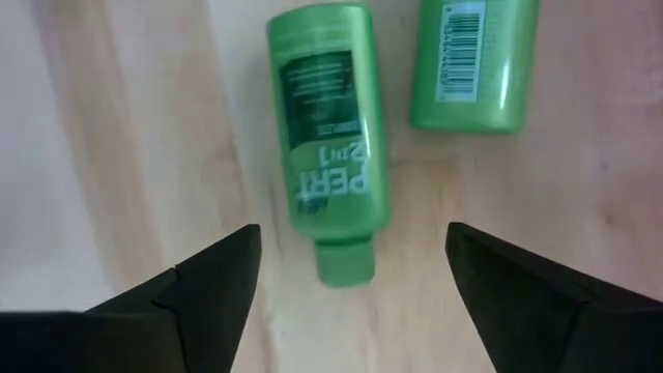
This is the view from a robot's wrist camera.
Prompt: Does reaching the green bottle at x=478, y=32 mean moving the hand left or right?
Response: right

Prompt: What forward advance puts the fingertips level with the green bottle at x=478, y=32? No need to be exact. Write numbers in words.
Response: two centimetres

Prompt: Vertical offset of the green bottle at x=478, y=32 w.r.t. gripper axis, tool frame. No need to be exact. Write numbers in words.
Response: up by six centimetres

